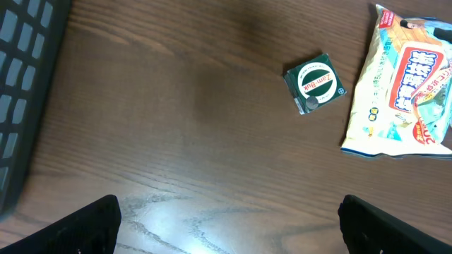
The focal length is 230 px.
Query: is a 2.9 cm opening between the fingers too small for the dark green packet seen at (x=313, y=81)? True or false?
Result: True.
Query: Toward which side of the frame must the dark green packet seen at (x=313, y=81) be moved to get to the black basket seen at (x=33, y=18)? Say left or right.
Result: Left.
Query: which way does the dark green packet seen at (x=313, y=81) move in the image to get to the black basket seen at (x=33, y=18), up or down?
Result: Up.
